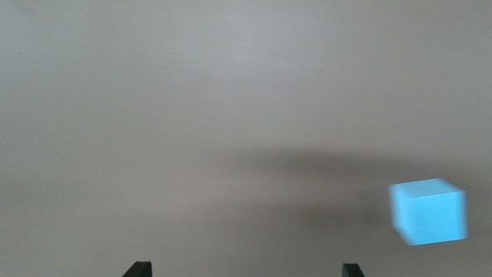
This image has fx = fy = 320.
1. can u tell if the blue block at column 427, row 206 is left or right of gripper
right
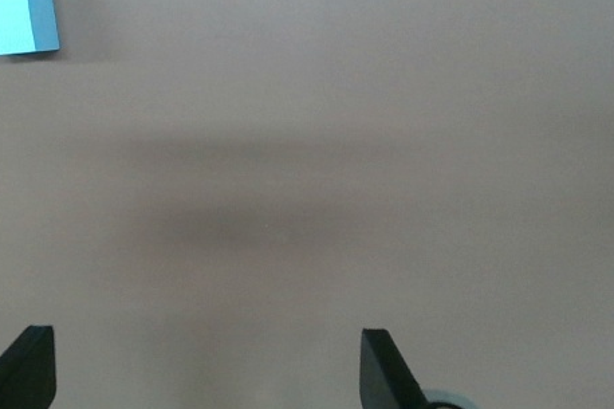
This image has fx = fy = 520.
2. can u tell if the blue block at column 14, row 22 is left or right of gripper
left
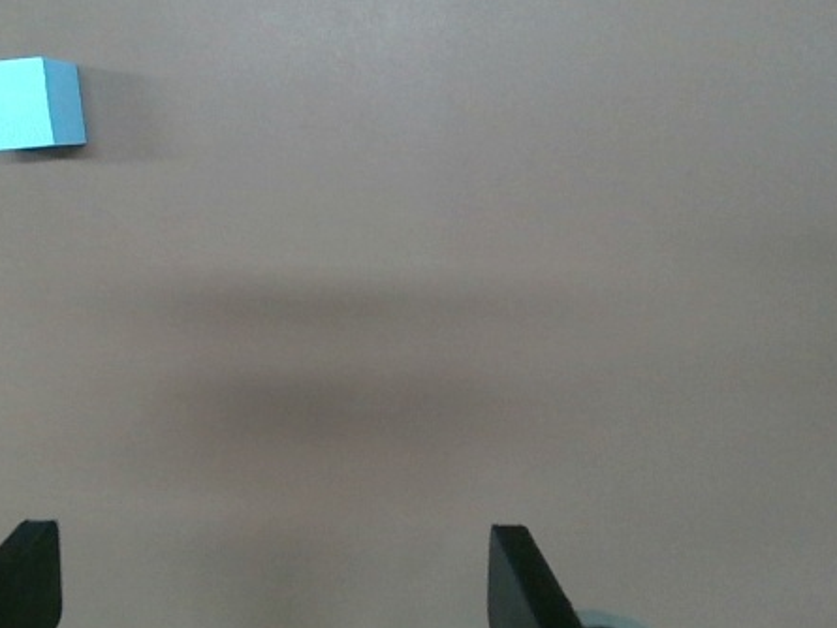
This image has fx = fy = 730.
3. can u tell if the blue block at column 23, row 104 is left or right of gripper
left
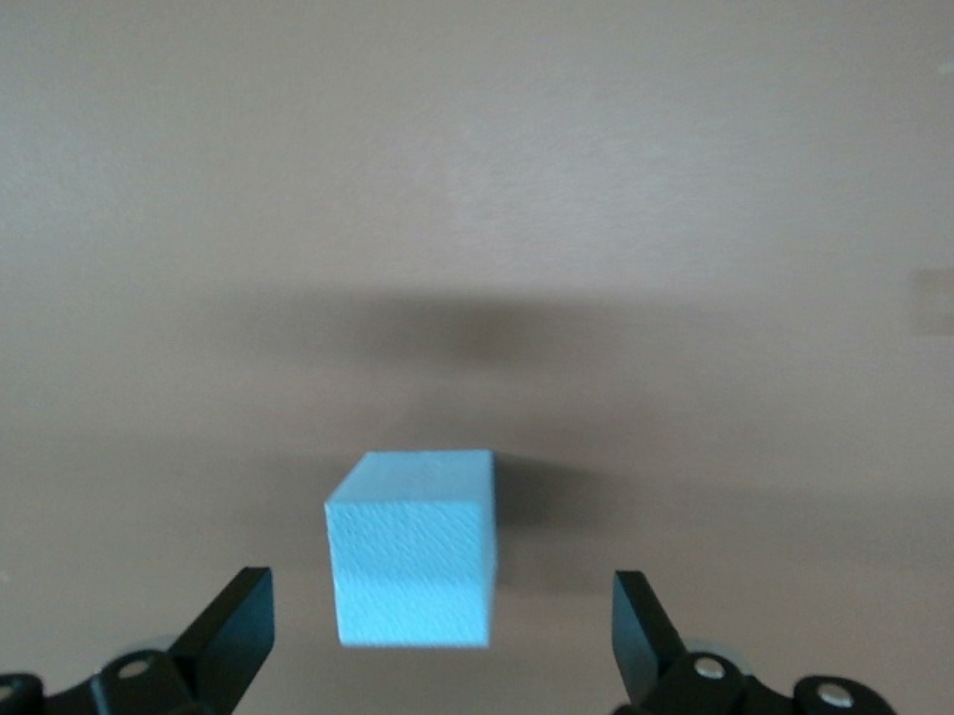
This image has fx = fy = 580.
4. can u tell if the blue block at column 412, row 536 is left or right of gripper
left
